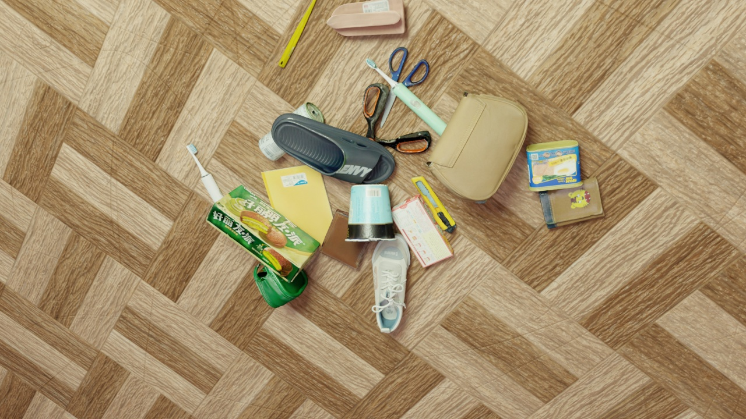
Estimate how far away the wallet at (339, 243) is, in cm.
122.4
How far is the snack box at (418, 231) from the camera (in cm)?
118.4
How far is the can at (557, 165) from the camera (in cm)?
104.8
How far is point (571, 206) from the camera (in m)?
1.067
